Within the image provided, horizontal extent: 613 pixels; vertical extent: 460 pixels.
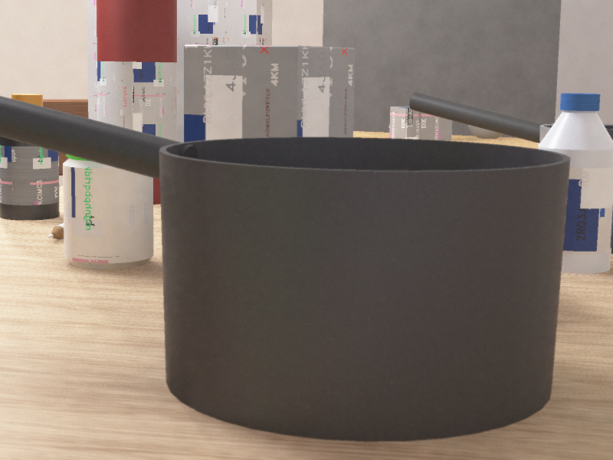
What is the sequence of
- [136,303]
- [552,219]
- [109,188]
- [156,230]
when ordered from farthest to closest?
1. [156,230]
2. [109,188]
3. [136,303]
4. [552,219]

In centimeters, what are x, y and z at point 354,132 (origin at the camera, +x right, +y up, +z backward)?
(11.7, 23.9, -266.3)

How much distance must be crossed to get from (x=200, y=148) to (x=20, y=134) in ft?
0.330

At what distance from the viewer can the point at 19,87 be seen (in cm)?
415.9

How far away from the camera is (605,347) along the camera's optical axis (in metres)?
0.620

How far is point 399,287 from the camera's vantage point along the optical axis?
1.470ft

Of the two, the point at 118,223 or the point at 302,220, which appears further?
the point at 118,223

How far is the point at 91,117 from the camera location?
4.285ft

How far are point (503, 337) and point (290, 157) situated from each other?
202mm

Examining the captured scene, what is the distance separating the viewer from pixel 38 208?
1067mm

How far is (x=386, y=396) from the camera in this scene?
45.6 centimetres

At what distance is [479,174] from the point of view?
44.9 cm

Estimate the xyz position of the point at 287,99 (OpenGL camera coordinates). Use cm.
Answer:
(-1.2, 8.5, -70.7)

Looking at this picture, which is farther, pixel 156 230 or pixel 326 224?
pixel 156 230

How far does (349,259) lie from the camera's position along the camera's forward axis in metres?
0.446

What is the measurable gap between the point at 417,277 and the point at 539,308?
0.241 ft

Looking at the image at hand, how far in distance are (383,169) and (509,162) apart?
3.13 inches
